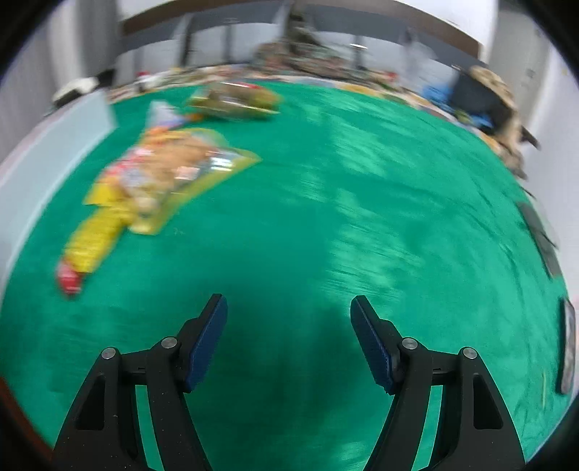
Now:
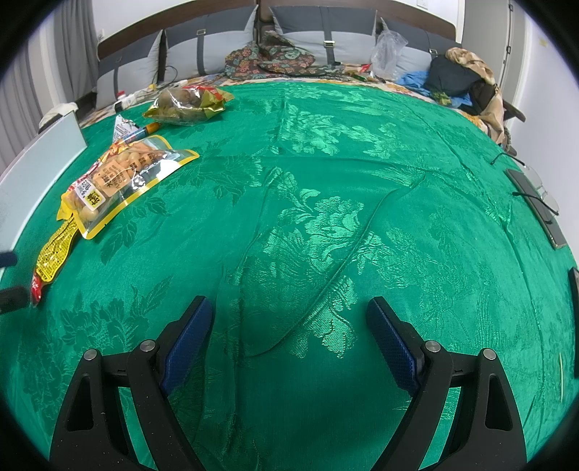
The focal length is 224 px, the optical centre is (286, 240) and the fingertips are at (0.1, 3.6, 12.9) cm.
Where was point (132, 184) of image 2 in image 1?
[188, 179]
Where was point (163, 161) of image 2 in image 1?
[217, 159]
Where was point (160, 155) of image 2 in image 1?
[216, 153]
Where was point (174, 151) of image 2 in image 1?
[227, 149]
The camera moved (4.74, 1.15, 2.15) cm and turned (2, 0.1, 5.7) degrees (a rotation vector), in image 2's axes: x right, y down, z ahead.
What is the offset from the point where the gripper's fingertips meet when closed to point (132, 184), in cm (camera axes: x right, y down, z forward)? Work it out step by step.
In image 1: (188, 179)
Lens distortion: too large to triangulate
Estimated depth ≈ 17.1 cm
Right of the camera ≈ -14.7 cm
Down from the camera ≈ -5.3 cm
Offset = (right, down, depth) − fingertips = (-14.7, -5.3, 17.1) − (0.1, 3.6, 12.9) = (-14.8, -8.9, 4.2) cm
Between the fingers? no
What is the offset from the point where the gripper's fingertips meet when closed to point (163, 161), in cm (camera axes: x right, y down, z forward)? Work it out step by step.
In image 1: (217, 159)
Lens distortion: too large to triangulate
Estimated depth ≈ 19.1 cm
Right of the camera ≈ -12.5 cm
Down from the camera ≈ -7.9 cm
Offset = (right, down, depth) − fingertips = (-12.5, -7.9, 19.1) − (0.1, 3.6, 12.9) = (-12.6, -11.5, 6.2) cm
Between the fingers? no
